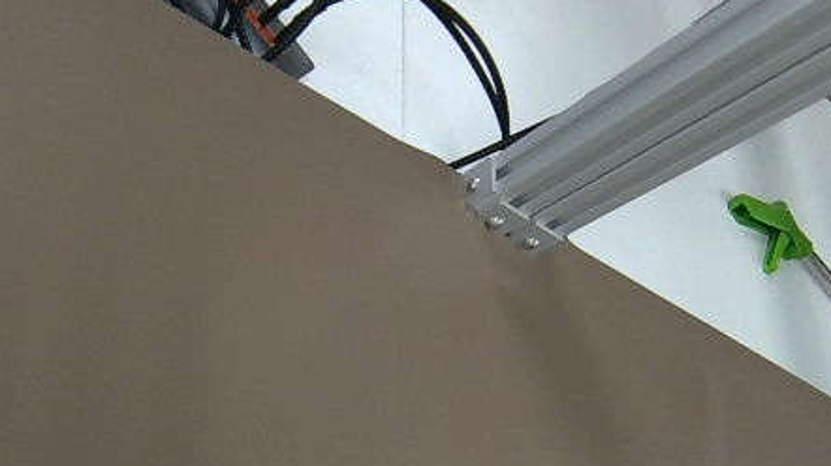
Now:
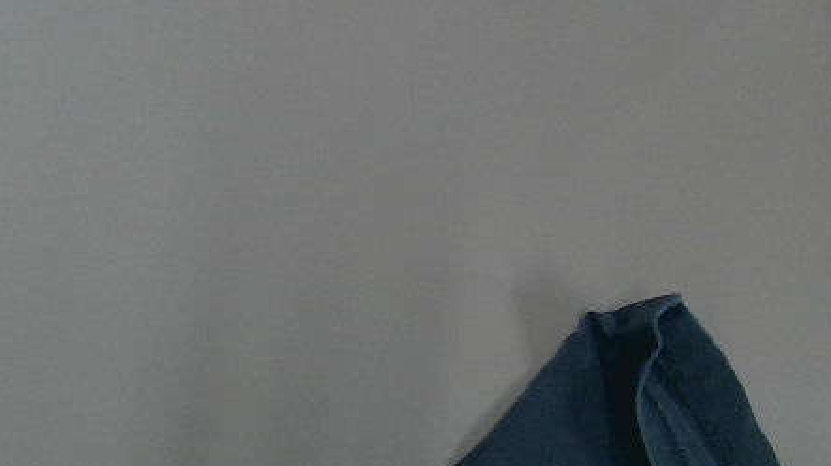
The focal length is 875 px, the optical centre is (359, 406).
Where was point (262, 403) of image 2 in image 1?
out of view
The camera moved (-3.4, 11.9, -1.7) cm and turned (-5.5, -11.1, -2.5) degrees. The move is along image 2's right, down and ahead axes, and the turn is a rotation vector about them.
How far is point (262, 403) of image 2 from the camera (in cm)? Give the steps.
Match in image 1: out of view, so can't triangulate
Estimated depth ≈ 28.2 cm
